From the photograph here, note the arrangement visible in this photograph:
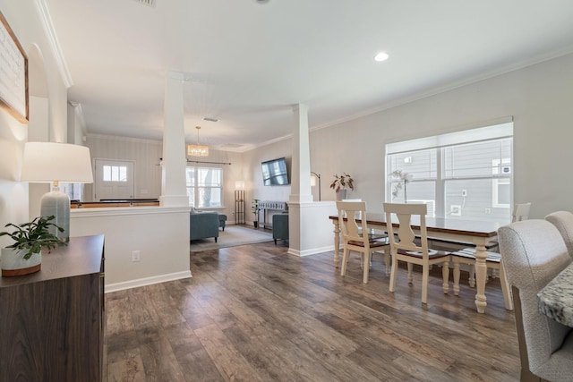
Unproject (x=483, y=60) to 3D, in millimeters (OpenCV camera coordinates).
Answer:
(2308, -1528, 3092)

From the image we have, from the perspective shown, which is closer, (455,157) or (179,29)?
(179,29)

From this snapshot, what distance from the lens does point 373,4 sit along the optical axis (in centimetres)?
219

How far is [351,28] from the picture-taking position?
98.4 inches

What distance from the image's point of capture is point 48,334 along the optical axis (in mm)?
1052

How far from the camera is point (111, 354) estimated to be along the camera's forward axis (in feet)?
5.86

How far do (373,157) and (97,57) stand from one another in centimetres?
429

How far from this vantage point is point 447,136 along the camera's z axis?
12.9 ft

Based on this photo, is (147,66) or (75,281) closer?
(75,281)

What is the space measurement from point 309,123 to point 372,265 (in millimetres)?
3381

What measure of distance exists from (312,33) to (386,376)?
112 inches

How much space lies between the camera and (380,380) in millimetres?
1518

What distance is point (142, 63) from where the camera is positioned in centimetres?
313

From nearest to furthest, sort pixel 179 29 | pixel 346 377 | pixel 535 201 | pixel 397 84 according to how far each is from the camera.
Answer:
pixel 346 377 → pixel 179 29 → pixel 535 201 → pixel 397 84

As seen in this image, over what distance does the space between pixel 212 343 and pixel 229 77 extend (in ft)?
10.3

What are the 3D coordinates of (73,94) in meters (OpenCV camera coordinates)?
(-3.34, -1.52, 4.16)

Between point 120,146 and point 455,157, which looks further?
point 120,146

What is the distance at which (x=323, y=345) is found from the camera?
187 cm

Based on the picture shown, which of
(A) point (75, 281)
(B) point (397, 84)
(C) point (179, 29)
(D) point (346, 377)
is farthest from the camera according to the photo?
(B) point (397, 84)

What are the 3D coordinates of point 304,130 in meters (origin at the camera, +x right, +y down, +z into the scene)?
(0.33, -1.08, 4.68)

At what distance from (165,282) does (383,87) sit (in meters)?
3.97

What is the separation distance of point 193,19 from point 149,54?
34.9 inches

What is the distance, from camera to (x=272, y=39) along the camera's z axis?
2.69 metres
